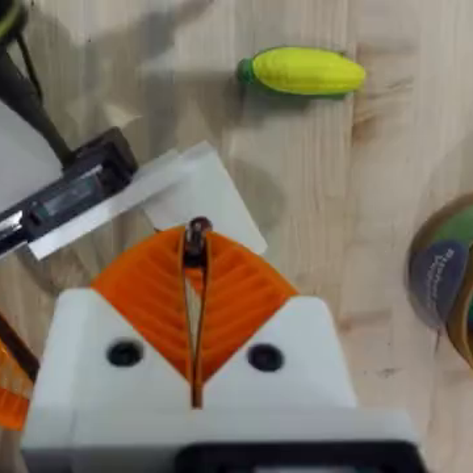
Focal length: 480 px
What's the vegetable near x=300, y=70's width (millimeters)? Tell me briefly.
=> Edge to edge, the vegetable near x=300, y=70 spans 33 millimeters.
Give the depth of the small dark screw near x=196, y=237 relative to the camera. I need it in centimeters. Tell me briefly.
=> Along the camera's viewing axis, the small dark screw near x=196, y=237 is 18.6 centimeters out.
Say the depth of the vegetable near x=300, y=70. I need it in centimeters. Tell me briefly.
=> Measured from the camera, the vegetable near x=300, y=70 is 33.6 centimeters away.
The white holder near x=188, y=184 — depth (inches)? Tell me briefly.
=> From the lens, the white holder near x=188, y=184 is about 8.0 inches away.
